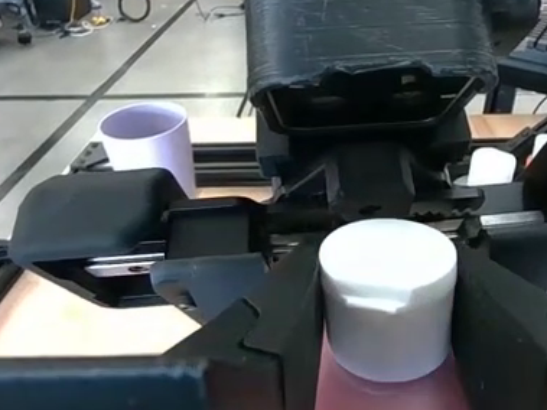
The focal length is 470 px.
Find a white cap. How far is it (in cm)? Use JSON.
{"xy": [388, 259], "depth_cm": 9.0}
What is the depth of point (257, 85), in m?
0.092
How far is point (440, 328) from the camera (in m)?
0.090
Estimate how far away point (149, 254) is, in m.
0.130
